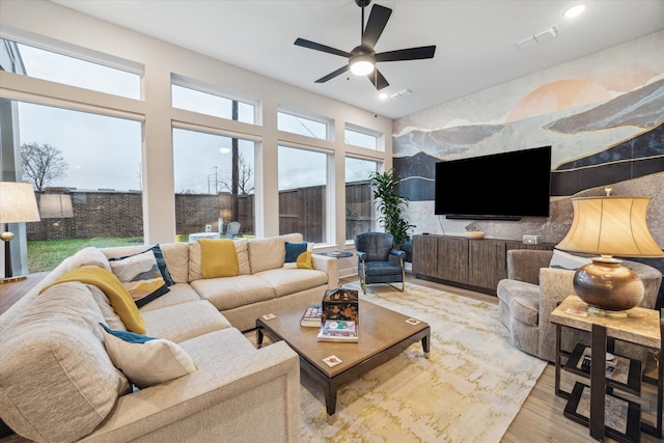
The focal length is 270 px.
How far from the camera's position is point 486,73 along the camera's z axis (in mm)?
3840

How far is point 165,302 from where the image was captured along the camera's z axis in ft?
7.68

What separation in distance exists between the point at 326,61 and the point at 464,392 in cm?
380

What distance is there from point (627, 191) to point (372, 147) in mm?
3825

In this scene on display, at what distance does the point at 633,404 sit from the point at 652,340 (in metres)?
0.63

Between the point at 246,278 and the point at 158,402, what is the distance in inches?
84.6

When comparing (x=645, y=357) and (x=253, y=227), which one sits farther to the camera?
(x=253, y=227)

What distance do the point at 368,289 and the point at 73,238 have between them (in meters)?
3.71

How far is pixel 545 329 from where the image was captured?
2.21m

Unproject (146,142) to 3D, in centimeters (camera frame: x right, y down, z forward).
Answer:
(-211, -90, 307)

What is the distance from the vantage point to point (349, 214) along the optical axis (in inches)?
211

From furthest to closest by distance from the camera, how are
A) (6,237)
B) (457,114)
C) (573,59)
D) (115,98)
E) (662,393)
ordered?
(457,114) > (573,59) > (115,98) > (6,237) > (662,393)

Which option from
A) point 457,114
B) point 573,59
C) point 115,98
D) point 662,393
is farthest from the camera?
point 457,114

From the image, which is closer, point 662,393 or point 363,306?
point 662,393

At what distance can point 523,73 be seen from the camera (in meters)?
3.85

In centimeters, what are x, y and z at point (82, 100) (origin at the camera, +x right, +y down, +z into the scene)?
(-251, -122, 272)

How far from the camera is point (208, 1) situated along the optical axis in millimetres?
2523

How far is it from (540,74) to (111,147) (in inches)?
219

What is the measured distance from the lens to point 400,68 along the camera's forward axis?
3.71 m

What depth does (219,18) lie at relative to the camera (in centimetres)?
275

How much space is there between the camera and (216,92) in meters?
3.71

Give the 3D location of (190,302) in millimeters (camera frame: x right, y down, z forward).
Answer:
(-1232, 704, 2352)

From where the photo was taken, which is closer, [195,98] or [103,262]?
[103,262]
